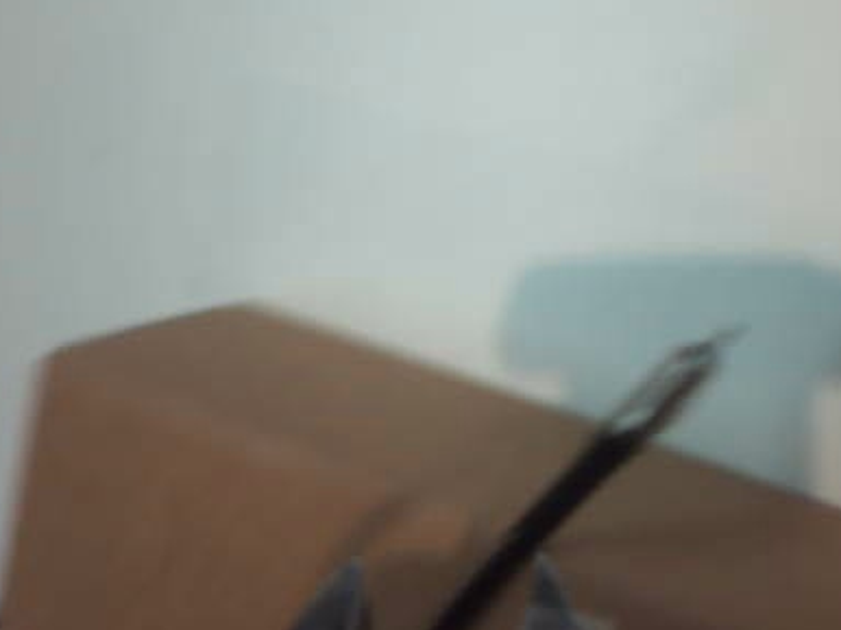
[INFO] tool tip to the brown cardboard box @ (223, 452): 118 millimetres.
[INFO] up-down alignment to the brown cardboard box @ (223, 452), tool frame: Down: 62 millimetres.
